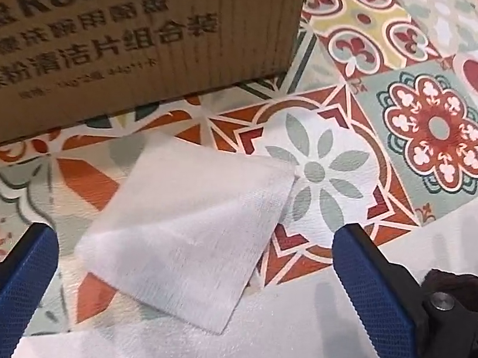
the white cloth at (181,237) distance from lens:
16 cm
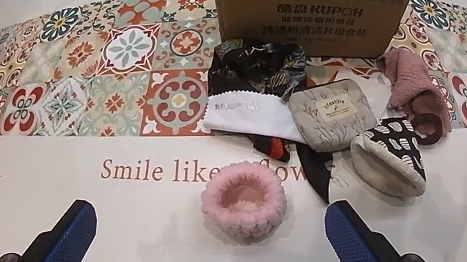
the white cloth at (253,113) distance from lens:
30 cm
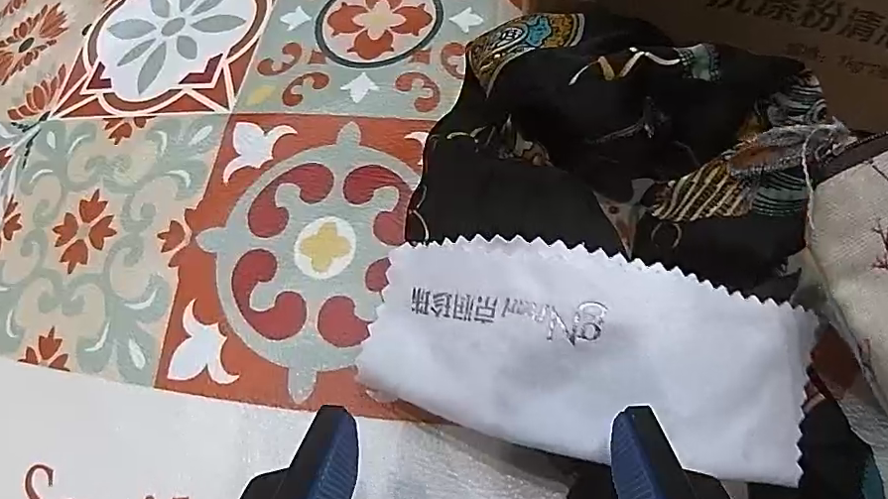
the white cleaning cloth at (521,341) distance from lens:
14 cm
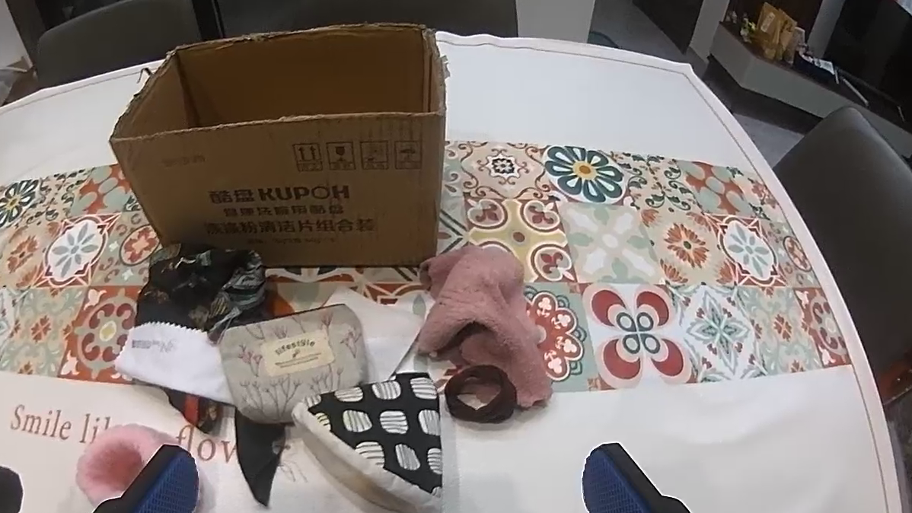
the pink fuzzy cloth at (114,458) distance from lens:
27 cm
